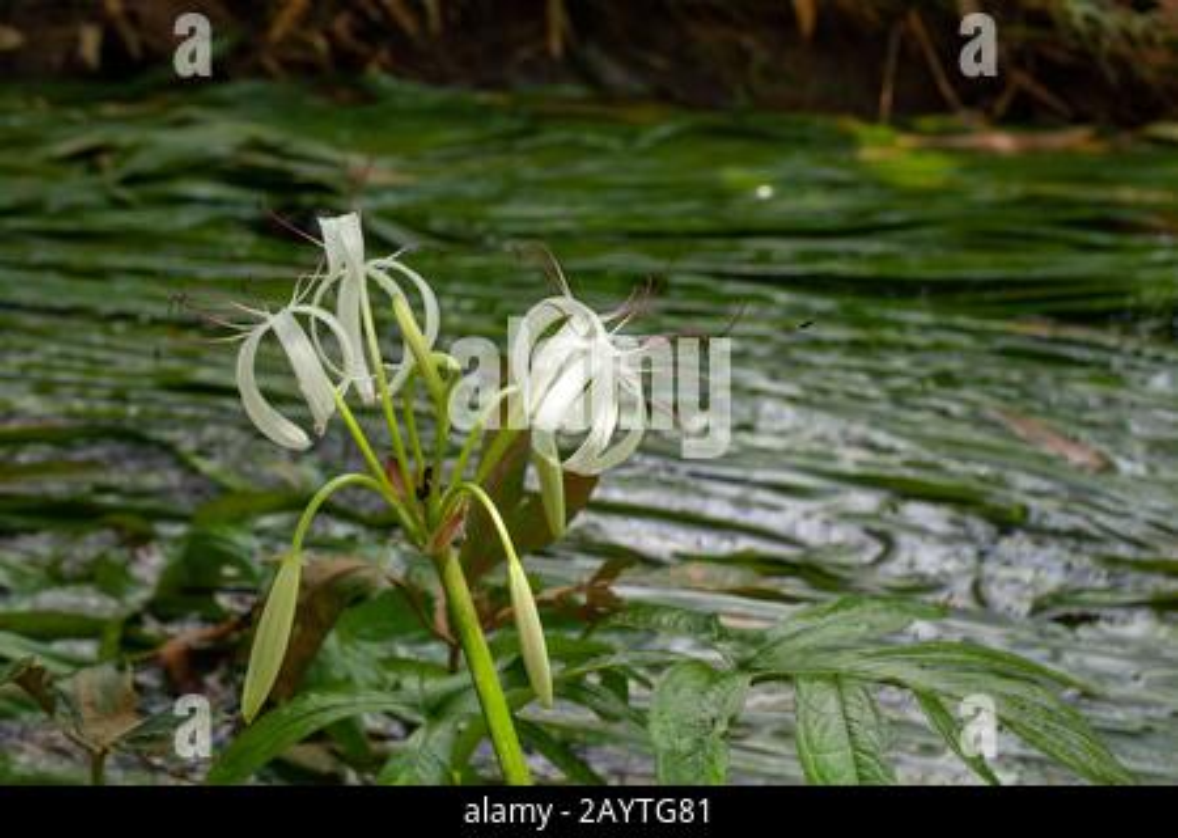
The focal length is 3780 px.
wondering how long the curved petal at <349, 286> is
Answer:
0.08 m
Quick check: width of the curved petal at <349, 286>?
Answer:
0.01 m
